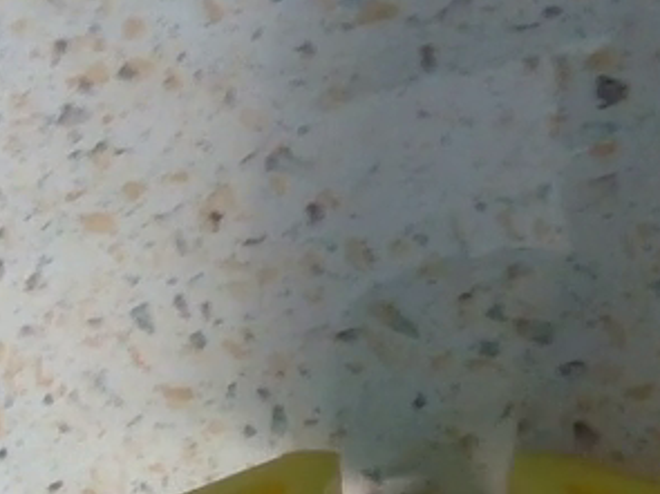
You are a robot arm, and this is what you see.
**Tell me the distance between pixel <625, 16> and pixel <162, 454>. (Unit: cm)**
About 7.4 cm.

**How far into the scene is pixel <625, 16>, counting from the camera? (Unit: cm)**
8.3 cm or so.

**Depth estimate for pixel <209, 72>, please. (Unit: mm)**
Pixel <209, 72> sits about 101 mm away.

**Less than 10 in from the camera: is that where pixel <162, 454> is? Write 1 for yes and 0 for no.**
1

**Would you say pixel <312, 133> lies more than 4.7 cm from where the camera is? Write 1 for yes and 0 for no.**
1

